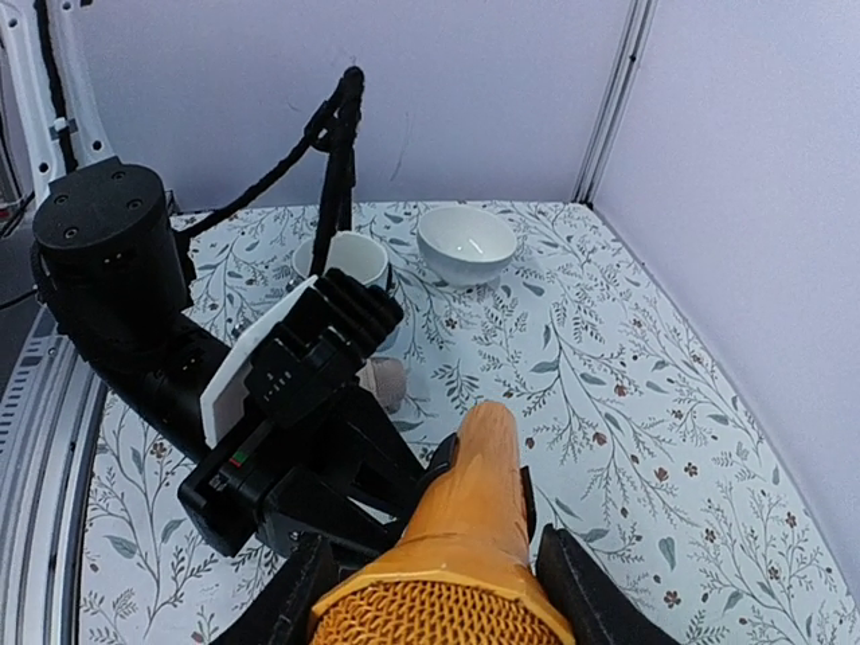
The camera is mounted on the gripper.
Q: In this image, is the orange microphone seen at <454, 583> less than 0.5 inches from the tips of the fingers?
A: No
